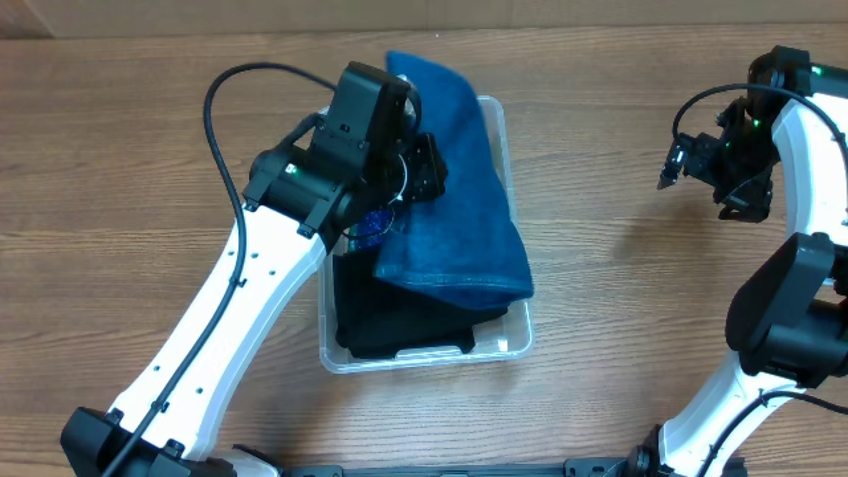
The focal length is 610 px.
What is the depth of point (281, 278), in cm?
43.6
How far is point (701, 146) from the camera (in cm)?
76.5
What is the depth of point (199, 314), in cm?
41.9
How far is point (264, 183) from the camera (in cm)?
45.5
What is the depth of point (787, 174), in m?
0.571
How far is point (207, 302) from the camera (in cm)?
42.2
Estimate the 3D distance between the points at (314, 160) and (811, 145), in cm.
44.0
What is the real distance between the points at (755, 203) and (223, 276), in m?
0.638
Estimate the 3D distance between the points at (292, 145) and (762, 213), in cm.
60.5
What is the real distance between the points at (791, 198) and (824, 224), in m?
0.071
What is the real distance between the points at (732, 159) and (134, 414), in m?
0.669
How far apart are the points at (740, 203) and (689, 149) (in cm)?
9.3
